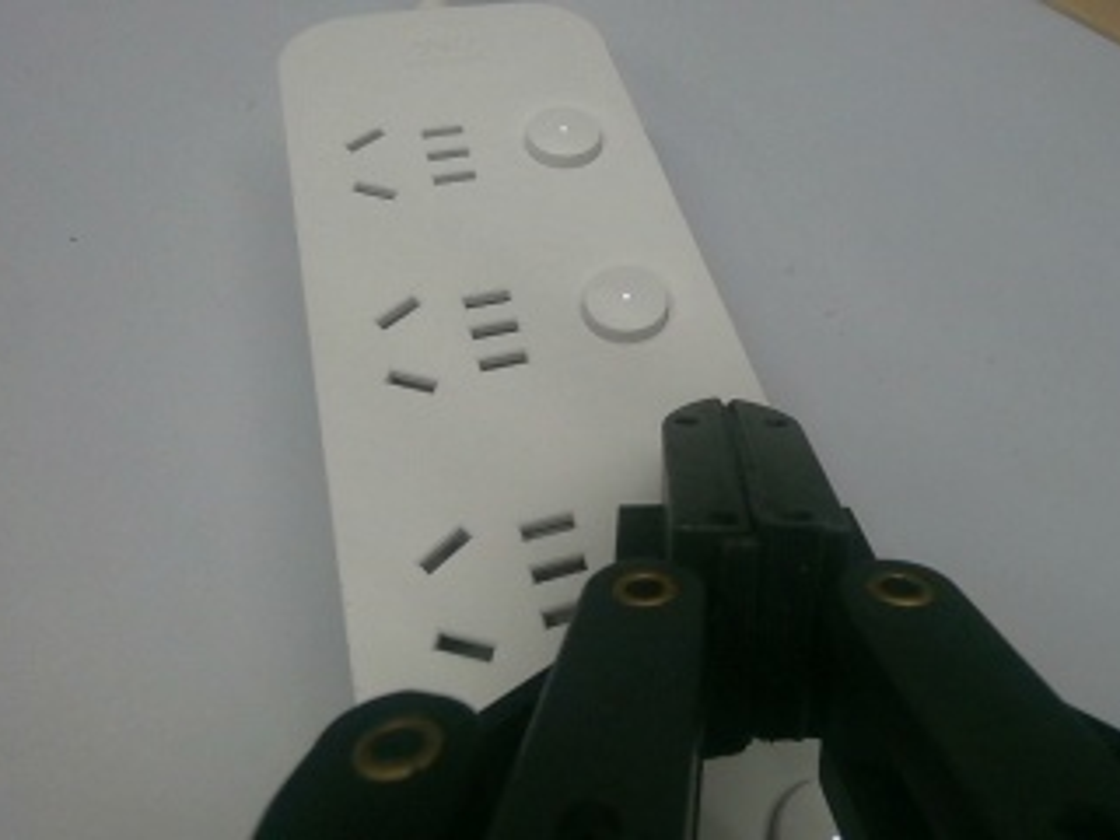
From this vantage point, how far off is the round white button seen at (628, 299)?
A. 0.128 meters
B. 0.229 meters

A.

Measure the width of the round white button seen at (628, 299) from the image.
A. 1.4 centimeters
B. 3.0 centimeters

A.

